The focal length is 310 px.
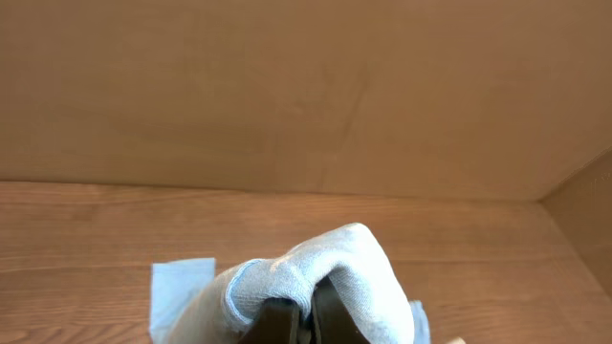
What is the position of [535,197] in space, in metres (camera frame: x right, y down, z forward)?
(0.637, 0.068, 0.860)

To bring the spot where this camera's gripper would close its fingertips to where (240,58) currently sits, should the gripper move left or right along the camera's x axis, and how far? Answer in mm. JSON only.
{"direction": "left", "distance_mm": 89}

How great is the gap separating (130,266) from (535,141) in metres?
0.821

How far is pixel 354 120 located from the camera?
1.777 feet

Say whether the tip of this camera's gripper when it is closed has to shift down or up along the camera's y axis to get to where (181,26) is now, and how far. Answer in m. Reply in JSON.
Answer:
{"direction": "up", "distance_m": 0.212}

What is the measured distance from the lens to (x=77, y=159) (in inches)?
20.82

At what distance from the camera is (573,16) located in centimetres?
43.6

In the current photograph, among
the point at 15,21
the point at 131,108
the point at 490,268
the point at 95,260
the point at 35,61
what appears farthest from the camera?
the point at 490,268

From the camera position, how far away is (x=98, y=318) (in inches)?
17.71

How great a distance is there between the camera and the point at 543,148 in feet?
2.230

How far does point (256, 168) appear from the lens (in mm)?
609

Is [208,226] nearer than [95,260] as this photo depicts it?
No

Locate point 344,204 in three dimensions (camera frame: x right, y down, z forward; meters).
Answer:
(0.085, 0.070, 0.707)

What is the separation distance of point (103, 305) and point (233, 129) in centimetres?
33.3

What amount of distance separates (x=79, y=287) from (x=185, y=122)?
298 millimetres

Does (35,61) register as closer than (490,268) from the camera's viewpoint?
Yes

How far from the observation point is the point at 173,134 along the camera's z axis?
1.676 ft

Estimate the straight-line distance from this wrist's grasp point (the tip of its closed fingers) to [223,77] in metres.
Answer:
0.403

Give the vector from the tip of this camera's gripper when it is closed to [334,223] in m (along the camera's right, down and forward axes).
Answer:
(0.059, 0.073, 0.569)

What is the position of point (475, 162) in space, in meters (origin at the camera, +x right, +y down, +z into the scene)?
(0.375, -0.022, 0.688)

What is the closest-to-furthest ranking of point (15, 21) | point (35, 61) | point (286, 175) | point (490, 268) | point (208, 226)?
point (15, 21), point (35, 61), point (208, 226), point (286, 175), point (490, 268)

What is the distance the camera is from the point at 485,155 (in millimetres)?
670

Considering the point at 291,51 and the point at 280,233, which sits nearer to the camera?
the point at 291,51

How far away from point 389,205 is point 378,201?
3.0 cm

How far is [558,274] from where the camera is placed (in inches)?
28.71

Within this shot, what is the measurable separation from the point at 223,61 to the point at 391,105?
27.9 centimetres

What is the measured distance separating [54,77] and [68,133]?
106 mm
